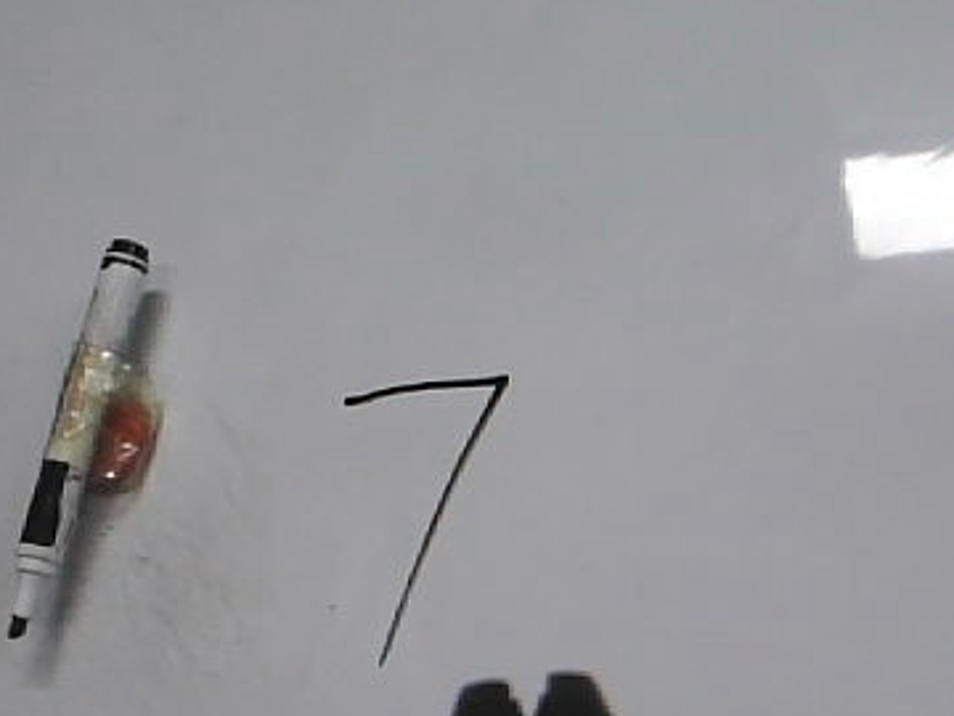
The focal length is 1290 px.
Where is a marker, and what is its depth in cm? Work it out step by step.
Location: (96, 364)
Endpoints: (10, 637), (134, 242)
Apparent span = √((134 - 10)² + (637 - 242)²) = 414 px
True span ≈ 13.6 cm
Depth = focal length × true span / apparent span = 1290 × 13.6 / 414 = 42.4 cm
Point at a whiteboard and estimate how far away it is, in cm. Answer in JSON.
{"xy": [950, 563], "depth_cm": 32.8}
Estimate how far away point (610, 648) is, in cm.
35.7
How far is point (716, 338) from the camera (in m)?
0.375
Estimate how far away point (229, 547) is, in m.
0.419
